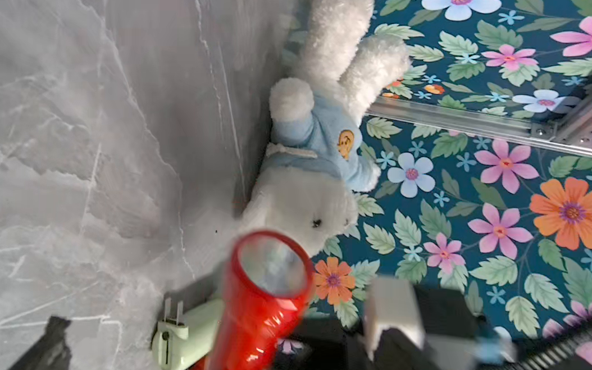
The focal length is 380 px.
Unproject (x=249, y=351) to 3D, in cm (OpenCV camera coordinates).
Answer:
(-2.8, 8.6, 22.3)

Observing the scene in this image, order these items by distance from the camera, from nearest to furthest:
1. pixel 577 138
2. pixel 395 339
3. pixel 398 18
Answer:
pixel 395 339
pixel 398 18
pixel 577 138

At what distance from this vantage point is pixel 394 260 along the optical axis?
0.858m

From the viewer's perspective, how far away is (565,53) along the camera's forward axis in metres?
0.574

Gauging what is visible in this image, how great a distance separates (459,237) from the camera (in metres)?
0.835

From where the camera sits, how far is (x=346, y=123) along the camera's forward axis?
1.462 feet

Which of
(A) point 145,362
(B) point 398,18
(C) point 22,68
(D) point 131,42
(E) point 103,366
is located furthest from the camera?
(B) point 398,18

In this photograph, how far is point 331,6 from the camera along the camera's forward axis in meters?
0.392

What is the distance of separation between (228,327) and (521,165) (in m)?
0.775

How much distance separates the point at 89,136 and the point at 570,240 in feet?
2.781

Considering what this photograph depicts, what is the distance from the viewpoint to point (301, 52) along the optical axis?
17.18 inches

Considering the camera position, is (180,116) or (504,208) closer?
(180,116)

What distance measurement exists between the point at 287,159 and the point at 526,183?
1.985 ft

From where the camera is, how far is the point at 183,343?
310mm

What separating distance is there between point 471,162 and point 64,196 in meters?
0.821

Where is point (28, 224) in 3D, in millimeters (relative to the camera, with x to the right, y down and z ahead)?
(-133, 19, 171)

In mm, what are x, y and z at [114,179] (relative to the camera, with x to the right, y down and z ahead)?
(-114, -3, 220)

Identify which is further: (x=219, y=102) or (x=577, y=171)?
(x=577, y=171)

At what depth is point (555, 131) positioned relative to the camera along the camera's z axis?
0.769 metres

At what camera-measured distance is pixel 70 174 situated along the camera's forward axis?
0.187 meters

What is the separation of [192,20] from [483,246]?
74.0cm

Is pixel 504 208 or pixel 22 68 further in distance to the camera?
pixel 504 208

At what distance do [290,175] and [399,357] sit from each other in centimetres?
31.3
